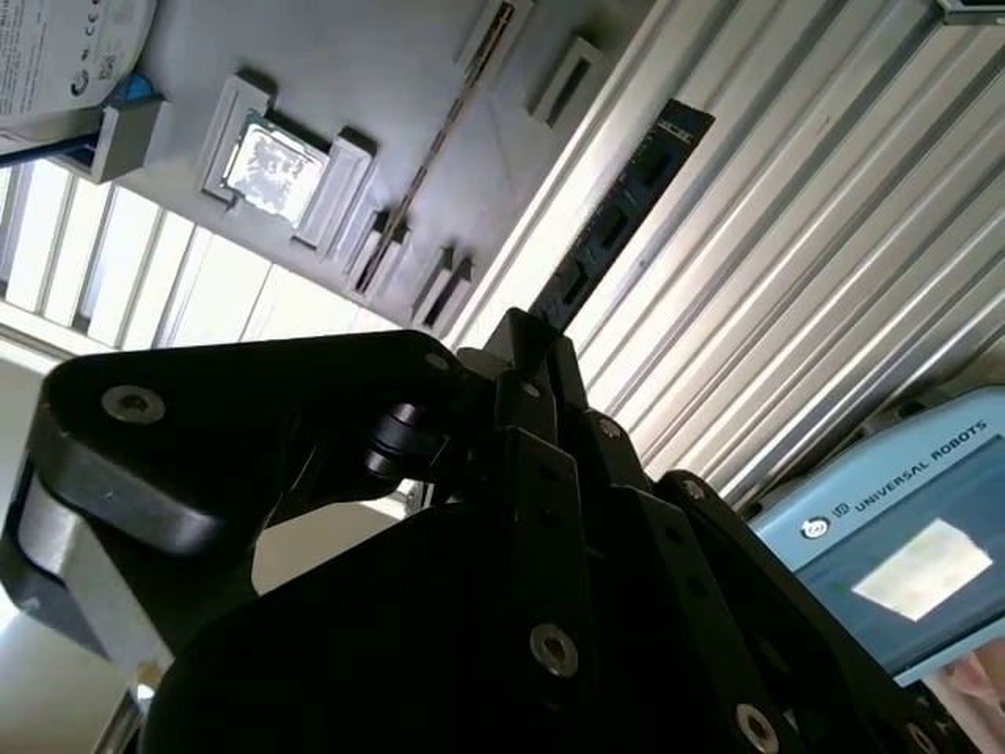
How long is the ram in reality? Answer: That's around 2.3 inches.
Estimate the real-world distance between the ram at (622, 198) and the ribbed desk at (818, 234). Answer: 8.5 inches or so.
I need to know which is nearer the camera, the ribbed desk or the ram. Answer: It looks like the ram is nearer.
